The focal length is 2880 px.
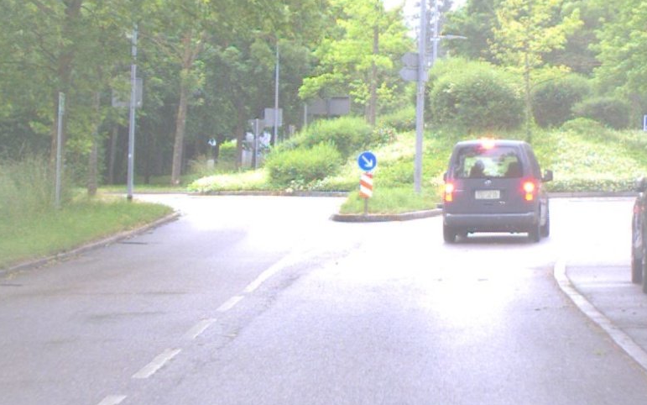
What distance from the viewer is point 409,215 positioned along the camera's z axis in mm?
61173

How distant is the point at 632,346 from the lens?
877 inches

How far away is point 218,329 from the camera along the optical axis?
2469 centimetres

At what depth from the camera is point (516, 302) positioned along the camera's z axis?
28740 millimetres

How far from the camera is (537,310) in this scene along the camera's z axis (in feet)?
89.2

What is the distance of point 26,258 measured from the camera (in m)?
37.8

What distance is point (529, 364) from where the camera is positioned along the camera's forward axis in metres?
20.4

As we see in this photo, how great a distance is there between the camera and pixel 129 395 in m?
18.0

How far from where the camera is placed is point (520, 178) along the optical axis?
50.8 meters
